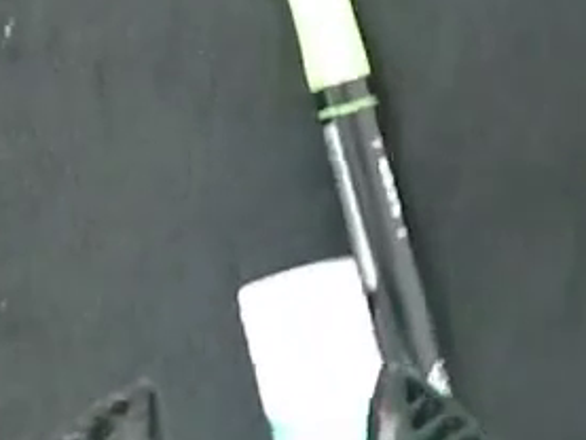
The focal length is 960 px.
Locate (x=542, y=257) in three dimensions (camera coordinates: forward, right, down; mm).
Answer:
(177, 45, 7)

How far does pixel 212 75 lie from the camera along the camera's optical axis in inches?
6.66

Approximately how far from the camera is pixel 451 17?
0.17 meters

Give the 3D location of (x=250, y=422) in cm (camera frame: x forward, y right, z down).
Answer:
(17.1, -0.8, 3.6)

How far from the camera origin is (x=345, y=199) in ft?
0.55

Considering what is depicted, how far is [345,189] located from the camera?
0.17 metres

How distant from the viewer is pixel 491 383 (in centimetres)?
17.6

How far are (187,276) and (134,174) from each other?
0.02 metres

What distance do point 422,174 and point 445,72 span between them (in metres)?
0.02

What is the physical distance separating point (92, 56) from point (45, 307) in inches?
1.75

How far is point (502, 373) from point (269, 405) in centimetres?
4.3

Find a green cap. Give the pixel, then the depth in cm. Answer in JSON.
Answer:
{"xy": [322, 9], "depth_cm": 16.6}

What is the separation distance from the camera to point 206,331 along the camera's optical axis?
0.556 feet

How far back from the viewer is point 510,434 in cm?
17.7

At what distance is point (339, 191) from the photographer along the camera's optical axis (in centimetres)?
16.9
